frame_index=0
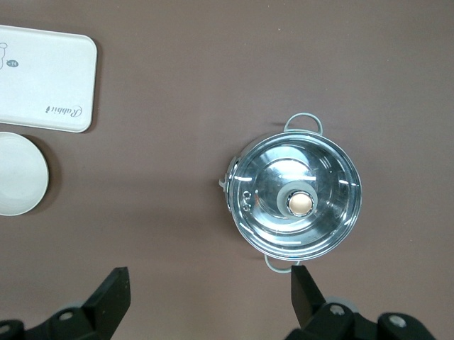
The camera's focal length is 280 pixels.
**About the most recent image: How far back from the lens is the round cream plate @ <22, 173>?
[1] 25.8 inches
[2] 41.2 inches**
1

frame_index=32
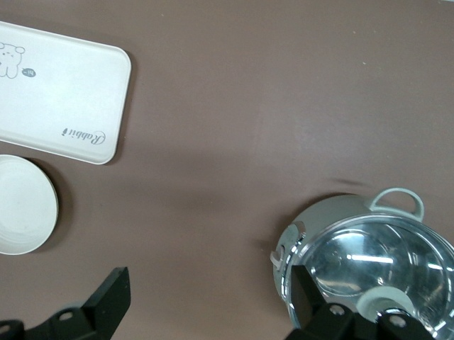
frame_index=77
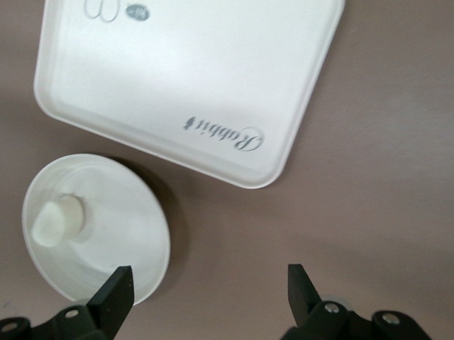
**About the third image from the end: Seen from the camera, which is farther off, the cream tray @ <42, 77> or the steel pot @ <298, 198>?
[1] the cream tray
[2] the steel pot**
1

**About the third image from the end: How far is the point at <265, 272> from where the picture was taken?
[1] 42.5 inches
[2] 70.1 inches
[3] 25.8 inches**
3

